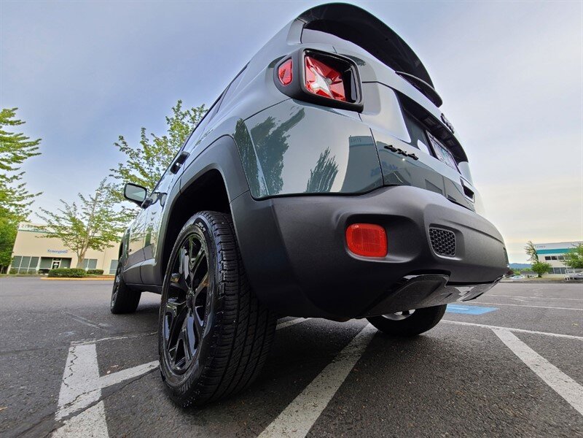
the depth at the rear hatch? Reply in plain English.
The camera is 1.47 m from the rear hatch.
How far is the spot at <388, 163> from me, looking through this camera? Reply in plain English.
Its depth is about 1.21 m.
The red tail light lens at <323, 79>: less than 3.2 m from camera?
Yes
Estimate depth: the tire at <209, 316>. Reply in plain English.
It's roughly 1.28 m from the lens.
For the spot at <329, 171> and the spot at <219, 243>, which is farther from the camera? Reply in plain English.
That would be the spot at <219, 243>.
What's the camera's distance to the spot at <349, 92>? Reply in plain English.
About 1.33 m from the camera.
